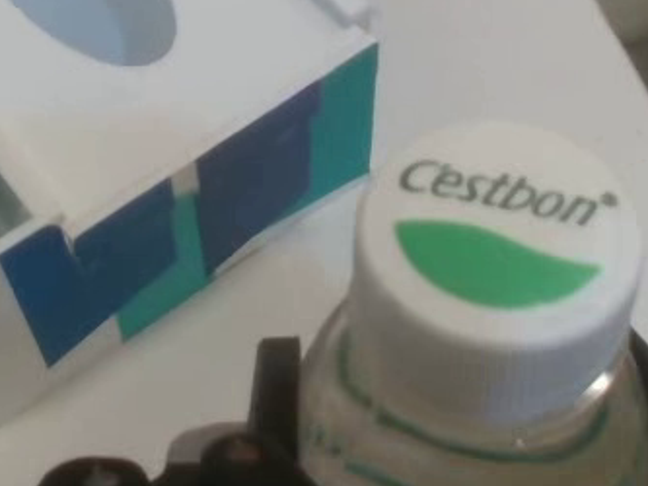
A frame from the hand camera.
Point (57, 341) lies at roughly 31 cm from the camera.
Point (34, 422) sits 33 cm from the camera.
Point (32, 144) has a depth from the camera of 29 cm.
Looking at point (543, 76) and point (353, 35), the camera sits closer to point (353, 35).
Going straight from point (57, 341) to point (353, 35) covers 11 cm.
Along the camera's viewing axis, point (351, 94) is 31 cm out.
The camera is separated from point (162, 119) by 30 cm.
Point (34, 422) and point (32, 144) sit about 8 cm from each other.
